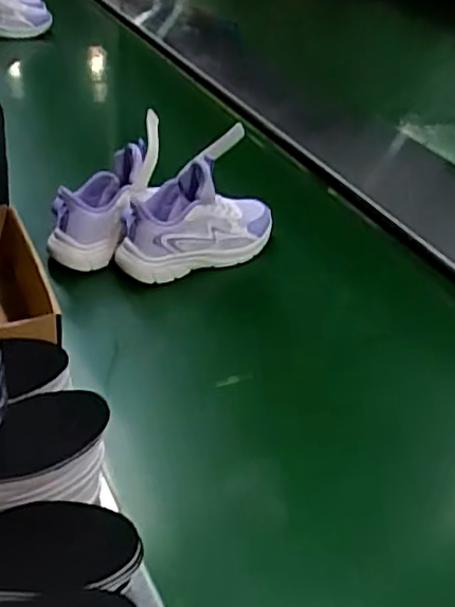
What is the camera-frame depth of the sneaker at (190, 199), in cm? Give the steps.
Edges: (240, 123), (124, 272)
Physical size parallel to the image plane ~ 25.5 cm
Size in pixels = sqrt((240 - 124)**2 + (272 - 123)**2) = 189 px
Focal length ~ 650 px
Distance from the camera = focal length * physical size / size in pixels = 650 * 25.5 / 189 = 87.7 cm
